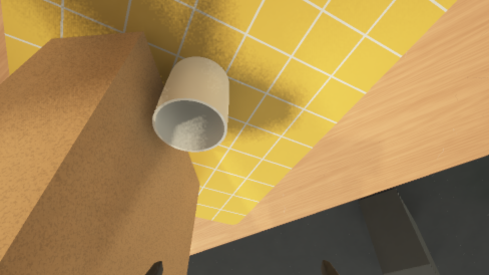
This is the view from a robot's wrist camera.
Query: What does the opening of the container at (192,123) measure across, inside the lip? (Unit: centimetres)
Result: 4.8
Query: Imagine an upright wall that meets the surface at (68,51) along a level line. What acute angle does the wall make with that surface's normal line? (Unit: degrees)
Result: 90
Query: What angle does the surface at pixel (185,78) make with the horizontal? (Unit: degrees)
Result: 89
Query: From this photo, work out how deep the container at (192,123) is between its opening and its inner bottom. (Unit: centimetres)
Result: 5.2
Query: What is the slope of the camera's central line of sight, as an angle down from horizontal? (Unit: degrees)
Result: 45
